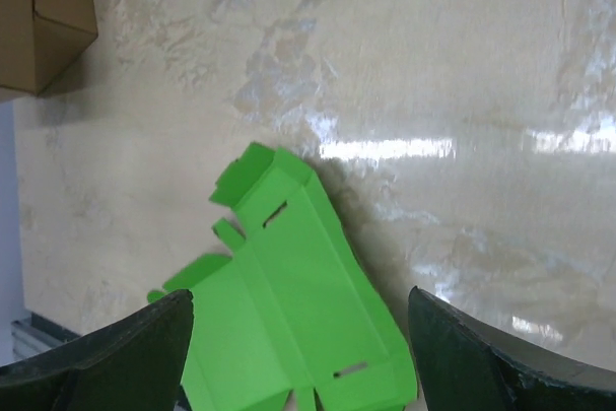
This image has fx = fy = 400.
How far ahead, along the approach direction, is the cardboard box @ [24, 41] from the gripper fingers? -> Roughly 32.0 centimeters.
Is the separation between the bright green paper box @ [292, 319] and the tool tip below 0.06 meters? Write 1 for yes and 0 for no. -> 0
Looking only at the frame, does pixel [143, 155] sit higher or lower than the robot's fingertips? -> Pixel [143, 155] is higher in the frame.
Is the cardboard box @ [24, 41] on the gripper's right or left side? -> From what I can see, left.
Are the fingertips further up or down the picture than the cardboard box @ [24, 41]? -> In the picture, the fingertips appear further down.
